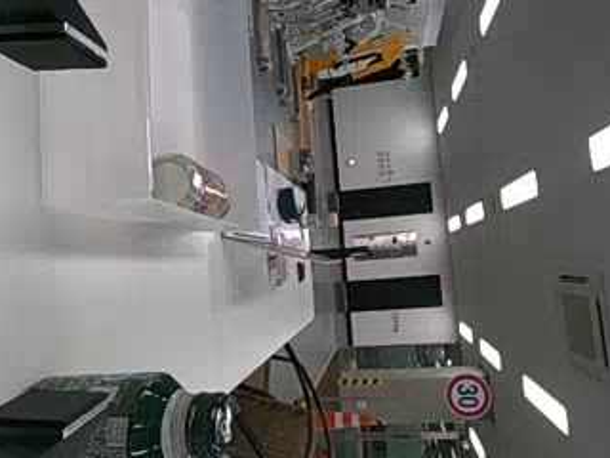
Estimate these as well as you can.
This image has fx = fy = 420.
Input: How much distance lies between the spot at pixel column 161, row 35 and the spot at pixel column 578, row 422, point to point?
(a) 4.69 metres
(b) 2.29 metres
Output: a
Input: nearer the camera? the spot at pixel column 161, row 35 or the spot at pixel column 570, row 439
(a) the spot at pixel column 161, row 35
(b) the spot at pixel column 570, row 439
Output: a
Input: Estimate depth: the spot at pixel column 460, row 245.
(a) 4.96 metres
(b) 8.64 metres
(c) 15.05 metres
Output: b
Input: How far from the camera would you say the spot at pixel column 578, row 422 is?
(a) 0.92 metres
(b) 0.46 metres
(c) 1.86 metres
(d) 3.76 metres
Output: d
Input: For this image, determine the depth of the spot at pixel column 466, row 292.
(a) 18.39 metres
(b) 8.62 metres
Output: b
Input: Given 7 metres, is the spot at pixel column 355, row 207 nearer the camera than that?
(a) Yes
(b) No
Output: b
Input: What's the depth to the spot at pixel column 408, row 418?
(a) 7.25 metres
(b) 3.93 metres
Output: a
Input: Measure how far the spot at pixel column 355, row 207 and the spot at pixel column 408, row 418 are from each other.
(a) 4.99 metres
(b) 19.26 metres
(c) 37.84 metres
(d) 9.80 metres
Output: a
